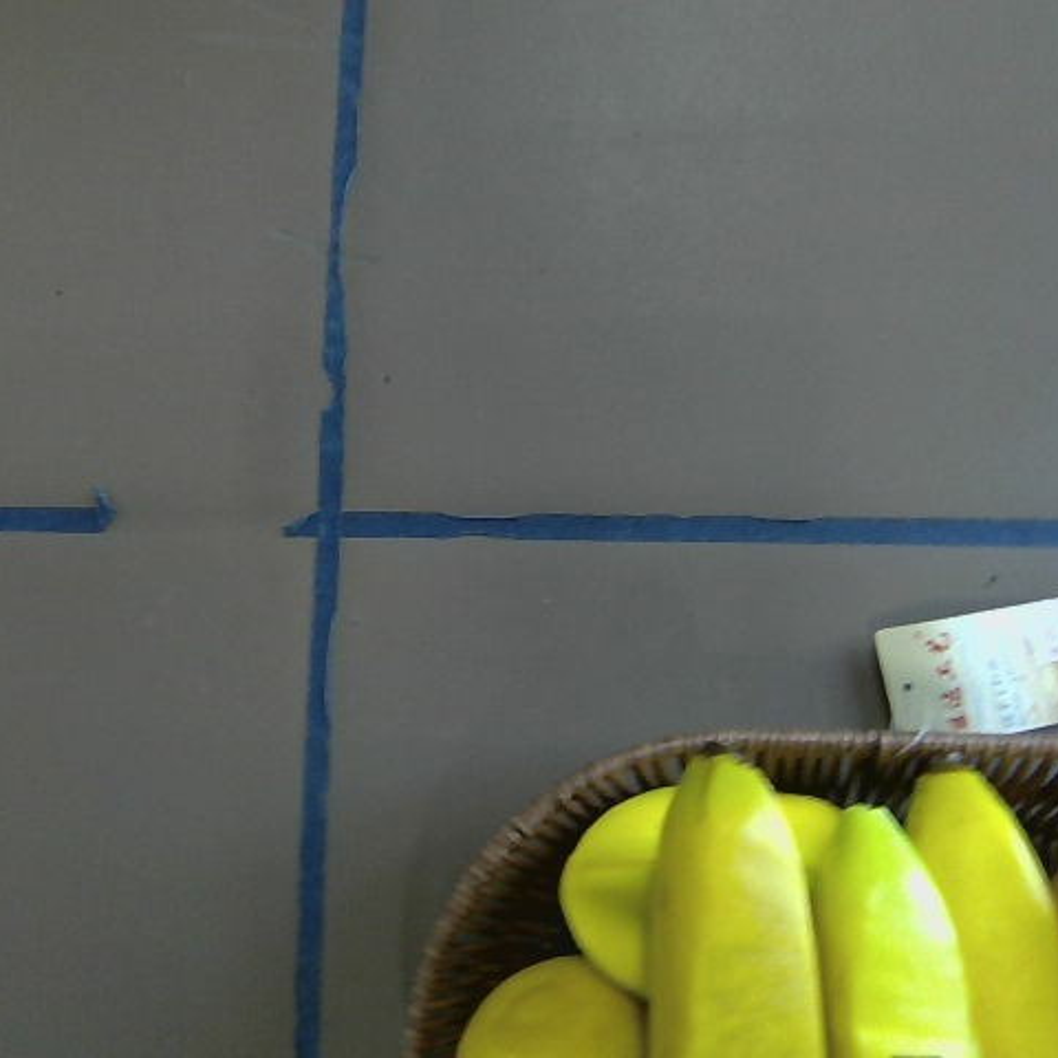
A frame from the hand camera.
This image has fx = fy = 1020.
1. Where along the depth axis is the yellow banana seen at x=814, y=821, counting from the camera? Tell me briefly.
Around 314 mm.
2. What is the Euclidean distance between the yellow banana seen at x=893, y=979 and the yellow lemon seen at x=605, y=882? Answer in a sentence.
My estimate is 82 mm.
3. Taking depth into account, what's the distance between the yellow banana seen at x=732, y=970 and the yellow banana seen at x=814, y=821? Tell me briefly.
Around 73 mm.
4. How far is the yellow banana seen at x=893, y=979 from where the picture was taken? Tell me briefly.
Depth: 259 mm.
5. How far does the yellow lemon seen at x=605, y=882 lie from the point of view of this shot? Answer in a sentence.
It's roughly 304 mm from the lens.
